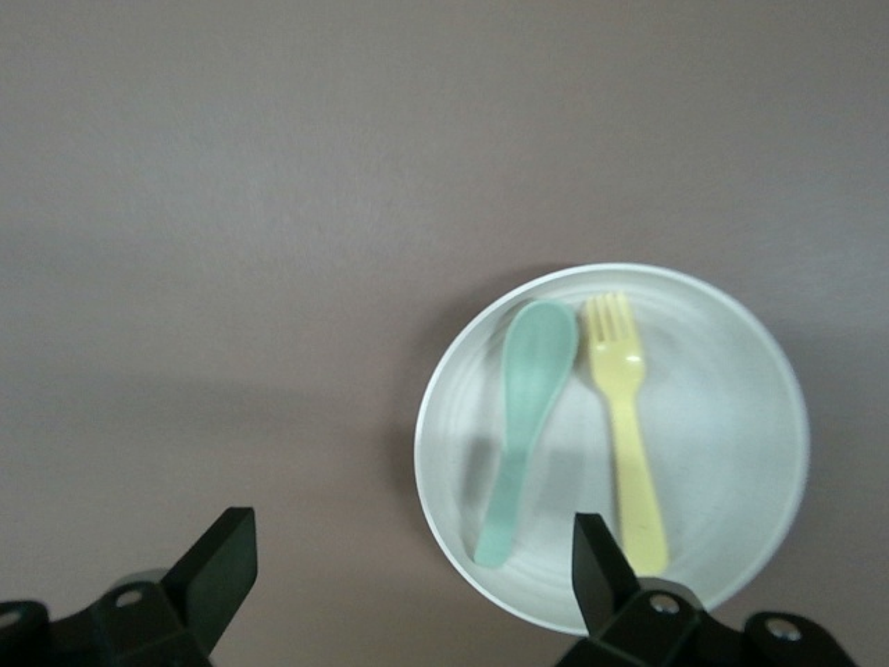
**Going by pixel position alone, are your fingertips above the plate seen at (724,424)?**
No.

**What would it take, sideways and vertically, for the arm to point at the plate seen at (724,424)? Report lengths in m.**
Right 0.162m / up 0.004m.

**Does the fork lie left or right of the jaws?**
Right.

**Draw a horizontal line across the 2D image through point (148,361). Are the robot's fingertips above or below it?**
Below.

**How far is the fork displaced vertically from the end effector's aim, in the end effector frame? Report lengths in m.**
Up 0.048m.

